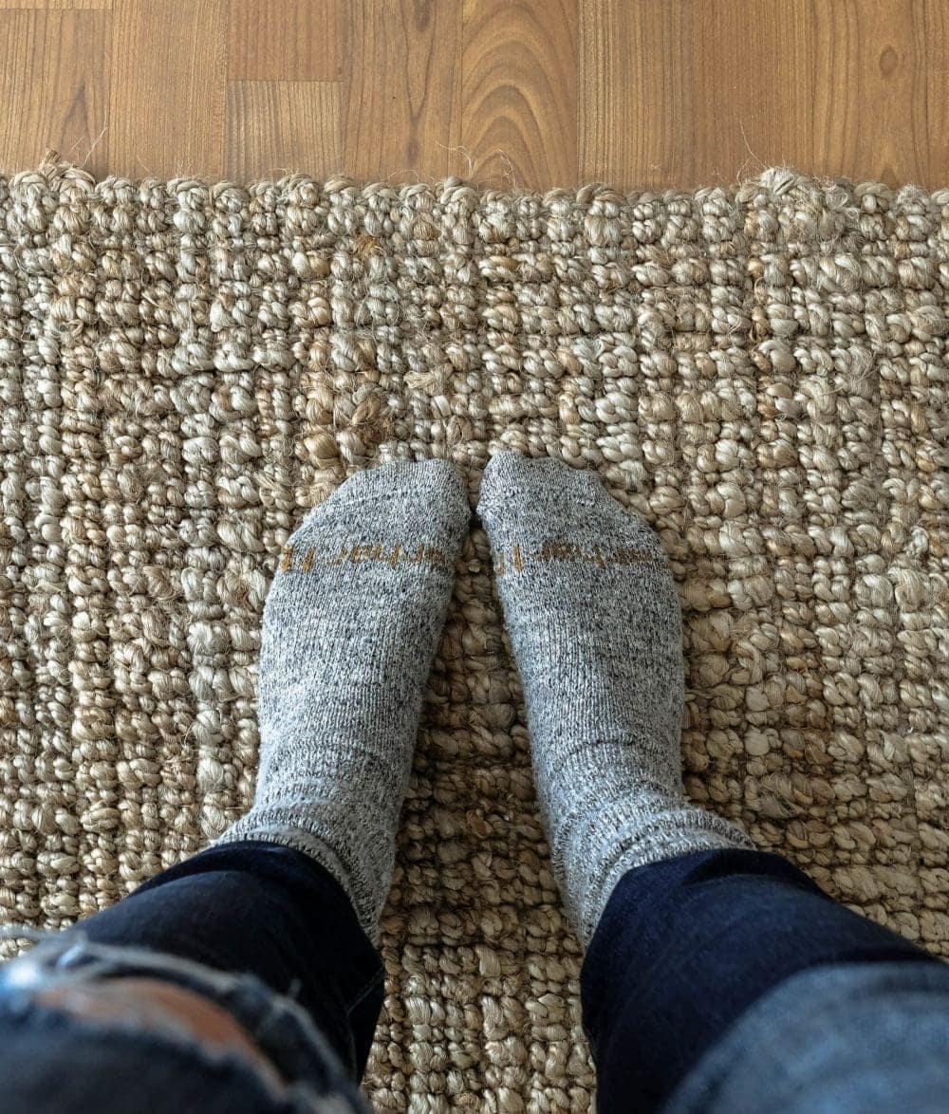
So how far is the point at (222, 64) from the denim pant leg at (260, 935) (inches)?
Answer:
18.5 inches
The point at (305, 8) and the gray wool sock at (595, 677): distance (inches)?
Answer:
15.4 inches
Which one's nearer, the denim pant leg at (260, 935) or the gray wool sock at (595, 677)?
Answer:
The denim pant leg
The point at (326, 621) — depth (inches)?
Answer:
29.5 inches
Quick one: depth of the point at (305, 8) (inches)?
Answer:
30.4 inches
From this vantage point, how far off is the point at (222, 64) (inches)?
Answer:
30.5 inches
What distance separates the point at (619, 84) from the camera (inches)?
Answer:
30.6 inches
